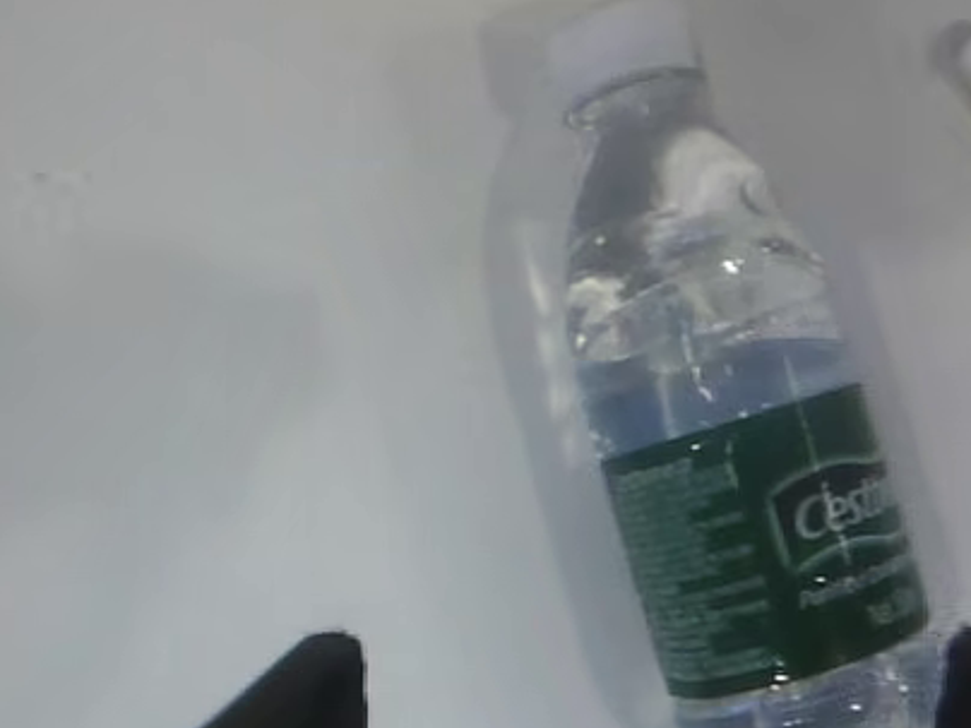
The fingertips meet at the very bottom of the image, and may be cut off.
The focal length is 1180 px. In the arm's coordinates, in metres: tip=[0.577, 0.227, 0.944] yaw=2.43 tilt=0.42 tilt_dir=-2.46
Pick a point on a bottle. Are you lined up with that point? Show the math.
Bottle: at (722, 395)
Spot straight below the gripper: (587, 561)
Offset right in the image ≈ 0.025 m
Offset up in the image ≈ 0.039 m
Image right, in the arm's axes = (cos(yaw), sin(yaw)) = (cos(2.43), sin(2.43)) = (-0.757, 0.653)
Image up, in the arm's axes = (-sin(yaw), cos(yaw)) = (-0.653, -0.757)
Move = offset right * image right + offset up * image up = 0.025 * (-0.757, 0.653) + 0.039 * (-0.653, -0.757) = (-0.044, -0.013) m
New position = tip + move = (0.577, 0.227) + (-0.044, -0.013) = (0.533, 0.214) m
Length of the move = sqrt((-0.044)^2 + (-0.013)^2) = 0.046 m
Lined up (within 0.02 m)? 0.046 >= 0.02, so no
